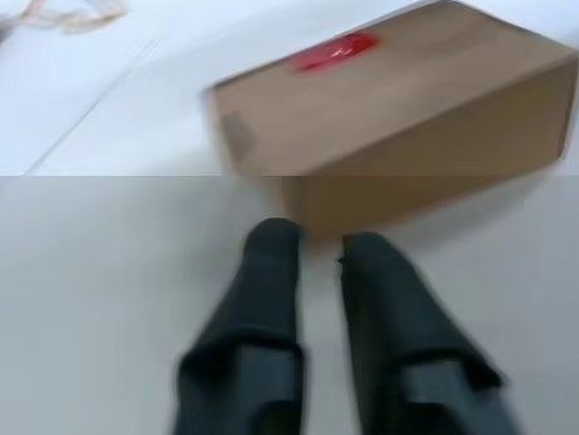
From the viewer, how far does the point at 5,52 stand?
0.58 metres

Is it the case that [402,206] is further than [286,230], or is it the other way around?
[402,206]

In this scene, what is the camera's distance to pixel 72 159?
1.215 feet

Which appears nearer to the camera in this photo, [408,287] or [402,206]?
[408,287]

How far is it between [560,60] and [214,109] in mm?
169

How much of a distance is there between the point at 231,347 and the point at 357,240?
32 millimetres

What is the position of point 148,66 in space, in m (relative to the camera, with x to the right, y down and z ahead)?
(-0.133, -0.142, 0.467)

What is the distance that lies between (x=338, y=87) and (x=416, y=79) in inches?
1.53

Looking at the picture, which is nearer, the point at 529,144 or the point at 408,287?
the point at 408,287

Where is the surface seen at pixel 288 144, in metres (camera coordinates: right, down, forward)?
(-0.001, -0.033, 0.226)

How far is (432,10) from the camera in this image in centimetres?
29.4

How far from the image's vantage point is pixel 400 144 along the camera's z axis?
0.21 m

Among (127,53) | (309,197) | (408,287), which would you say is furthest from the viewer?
(127,53)

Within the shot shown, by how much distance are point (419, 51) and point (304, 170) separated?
0.343 feet

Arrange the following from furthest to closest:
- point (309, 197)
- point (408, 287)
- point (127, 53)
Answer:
point (127, 53) > point (309, 197) > point (408, 287)

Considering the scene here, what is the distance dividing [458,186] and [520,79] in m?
0.06

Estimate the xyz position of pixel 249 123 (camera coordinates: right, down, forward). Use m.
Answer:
(-0.020, -0.047, 0.251)

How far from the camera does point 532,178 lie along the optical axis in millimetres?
256

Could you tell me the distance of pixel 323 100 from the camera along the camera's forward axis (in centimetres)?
24.8

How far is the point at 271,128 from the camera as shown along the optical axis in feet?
0.79

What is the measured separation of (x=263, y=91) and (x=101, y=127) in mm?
186

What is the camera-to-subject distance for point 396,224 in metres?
0.24

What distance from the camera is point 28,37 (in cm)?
60.5
